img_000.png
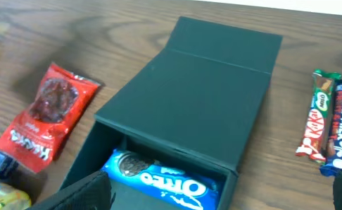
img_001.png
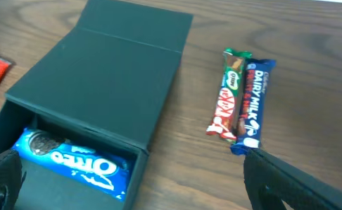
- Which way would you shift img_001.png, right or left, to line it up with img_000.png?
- Right
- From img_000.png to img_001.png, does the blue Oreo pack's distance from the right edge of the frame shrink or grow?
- Grow
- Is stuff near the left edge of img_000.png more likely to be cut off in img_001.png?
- Yes
